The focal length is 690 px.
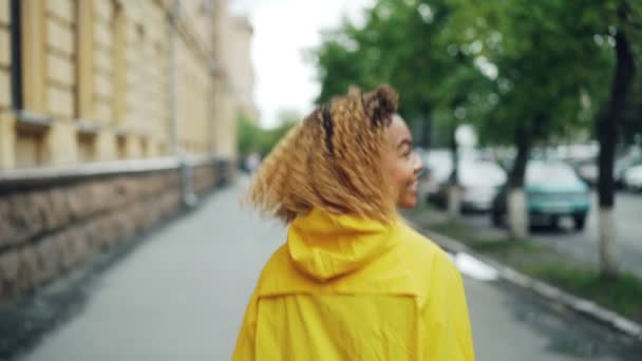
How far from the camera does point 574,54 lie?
8.27 m

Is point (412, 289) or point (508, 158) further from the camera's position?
point (508, 158)

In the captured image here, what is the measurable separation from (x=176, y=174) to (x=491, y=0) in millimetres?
11249

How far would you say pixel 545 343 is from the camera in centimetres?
568

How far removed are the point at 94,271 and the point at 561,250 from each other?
707 centimetres

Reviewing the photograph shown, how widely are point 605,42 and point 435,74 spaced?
6.58 m

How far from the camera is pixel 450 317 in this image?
4.88 feet

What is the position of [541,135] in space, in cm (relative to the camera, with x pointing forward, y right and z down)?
(1080, 345, -70)

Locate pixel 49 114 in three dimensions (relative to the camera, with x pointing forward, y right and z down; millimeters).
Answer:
(8508, -3353, -814)

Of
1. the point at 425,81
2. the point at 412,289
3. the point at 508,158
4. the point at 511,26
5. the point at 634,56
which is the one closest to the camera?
the point at 412,289

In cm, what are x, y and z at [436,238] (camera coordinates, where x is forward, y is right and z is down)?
(1273, 213, 106)

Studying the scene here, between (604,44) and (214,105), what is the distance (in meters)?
25.0

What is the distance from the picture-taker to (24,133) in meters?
7.80

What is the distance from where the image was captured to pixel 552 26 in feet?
24.9

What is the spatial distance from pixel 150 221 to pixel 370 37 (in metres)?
9.94

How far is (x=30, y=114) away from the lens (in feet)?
25.6

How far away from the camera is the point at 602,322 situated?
6.23m

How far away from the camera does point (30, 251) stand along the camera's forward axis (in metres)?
6.71

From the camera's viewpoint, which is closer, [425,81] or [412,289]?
[412,289]

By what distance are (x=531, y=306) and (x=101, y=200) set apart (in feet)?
19.5

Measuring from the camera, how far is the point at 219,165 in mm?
31609

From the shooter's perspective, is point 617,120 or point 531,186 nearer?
point 617,120

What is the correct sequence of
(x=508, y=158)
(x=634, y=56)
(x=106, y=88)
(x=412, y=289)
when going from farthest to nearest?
(x=508, y=158)
(x=106, y=88)
(x=634, y=56)
(x=412, y=289)
